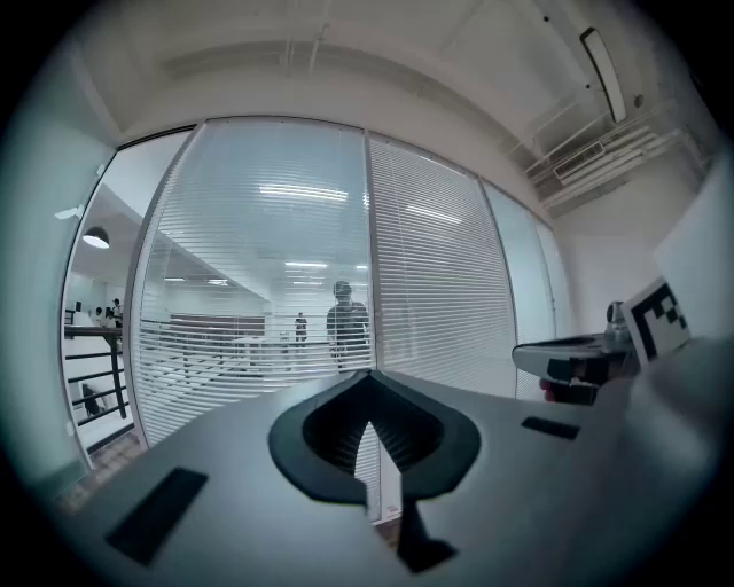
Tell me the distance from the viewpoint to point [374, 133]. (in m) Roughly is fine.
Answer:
About 0.93 m
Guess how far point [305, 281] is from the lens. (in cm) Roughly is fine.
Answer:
About 63 cm
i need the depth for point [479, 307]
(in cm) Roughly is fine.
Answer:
About 91 cm
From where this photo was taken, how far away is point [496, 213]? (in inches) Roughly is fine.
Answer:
About 46 in
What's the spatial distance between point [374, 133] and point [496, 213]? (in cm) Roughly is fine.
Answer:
About 112 cm
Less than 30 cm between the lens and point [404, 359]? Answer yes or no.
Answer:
No
